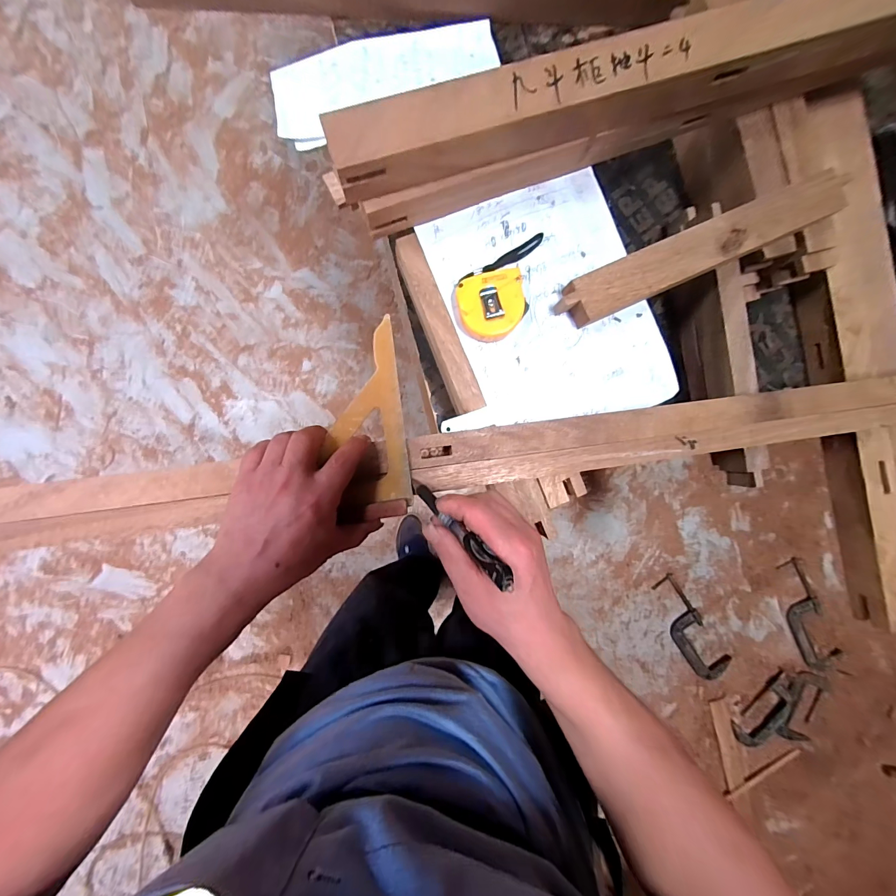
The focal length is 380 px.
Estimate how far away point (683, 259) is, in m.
0.389
